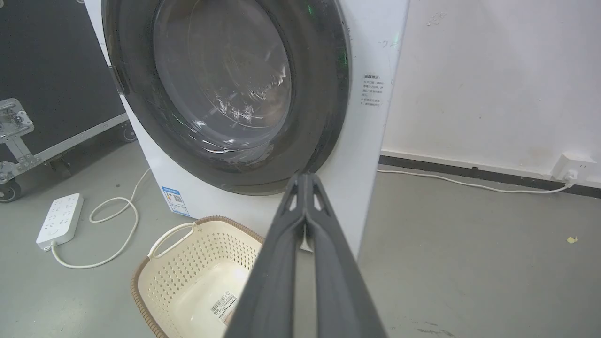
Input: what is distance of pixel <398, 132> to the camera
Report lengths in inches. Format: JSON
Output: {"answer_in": 36.2}
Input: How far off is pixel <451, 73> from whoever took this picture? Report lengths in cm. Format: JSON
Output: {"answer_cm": 75.3}
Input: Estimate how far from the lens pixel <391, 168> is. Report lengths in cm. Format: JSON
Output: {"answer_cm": 99.3}
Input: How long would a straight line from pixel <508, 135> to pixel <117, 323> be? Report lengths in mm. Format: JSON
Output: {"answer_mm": 1303}
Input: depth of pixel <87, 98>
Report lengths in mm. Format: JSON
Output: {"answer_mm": 991}
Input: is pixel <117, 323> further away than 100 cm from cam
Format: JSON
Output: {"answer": false}
